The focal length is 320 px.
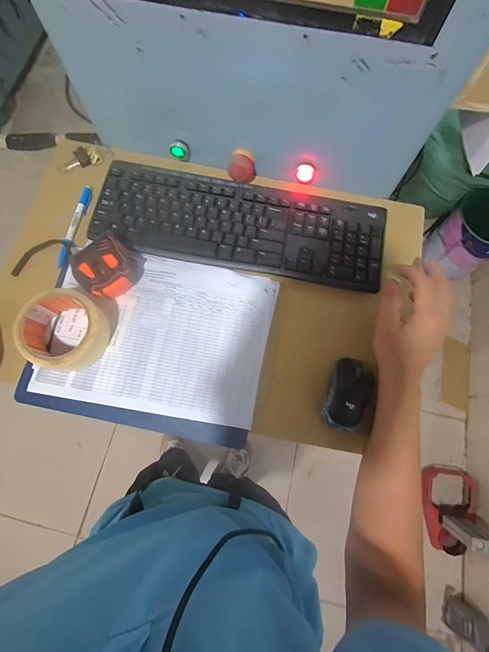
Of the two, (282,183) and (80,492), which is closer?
(282,183)

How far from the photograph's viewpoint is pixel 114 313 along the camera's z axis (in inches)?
17.53

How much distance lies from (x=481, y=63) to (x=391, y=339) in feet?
0.995

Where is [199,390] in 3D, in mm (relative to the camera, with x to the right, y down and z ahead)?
(-59, 85, 420)

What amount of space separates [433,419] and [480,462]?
0.810 ft

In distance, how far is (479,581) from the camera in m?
1.212

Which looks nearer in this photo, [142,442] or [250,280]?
[250,280]

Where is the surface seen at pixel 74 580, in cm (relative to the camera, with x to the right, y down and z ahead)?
(-15.3, 23.0, 28.7)

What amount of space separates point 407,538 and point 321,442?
0.131 m

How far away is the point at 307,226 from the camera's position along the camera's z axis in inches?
18.63

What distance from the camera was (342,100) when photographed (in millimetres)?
376

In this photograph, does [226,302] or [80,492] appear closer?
[226,302]

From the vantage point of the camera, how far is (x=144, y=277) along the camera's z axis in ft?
1.522

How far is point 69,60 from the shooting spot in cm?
40.0

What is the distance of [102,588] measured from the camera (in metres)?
0.273

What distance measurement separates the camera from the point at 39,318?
1.368 feet

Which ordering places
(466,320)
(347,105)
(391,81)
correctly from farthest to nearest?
(466,320), (347,105), (391,81)

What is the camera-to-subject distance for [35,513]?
133.1 cm

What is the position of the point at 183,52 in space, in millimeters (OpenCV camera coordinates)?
(-71, -315, 366)

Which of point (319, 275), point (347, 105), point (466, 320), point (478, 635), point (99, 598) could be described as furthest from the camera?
point (466, 320)

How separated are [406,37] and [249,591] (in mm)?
547

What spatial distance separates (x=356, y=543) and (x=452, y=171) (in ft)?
5.397

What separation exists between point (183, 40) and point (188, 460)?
3.392 feet
